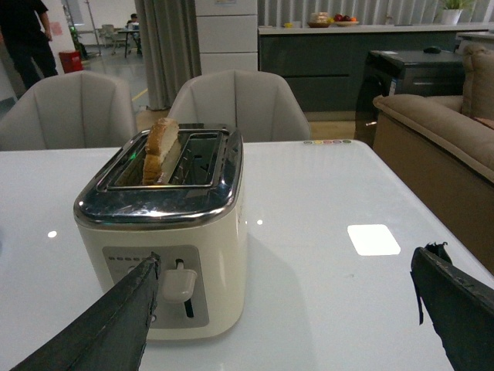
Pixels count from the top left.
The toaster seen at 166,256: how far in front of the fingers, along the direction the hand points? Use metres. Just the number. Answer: 0.122
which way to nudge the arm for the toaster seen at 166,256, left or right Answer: left
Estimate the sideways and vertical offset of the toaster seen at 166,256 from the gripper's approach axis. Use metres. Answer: 0.078 to the left, 0.111 down
